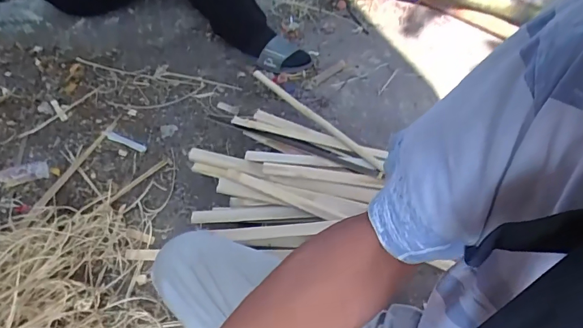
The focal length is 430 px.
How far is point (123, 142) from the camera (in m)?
1.169
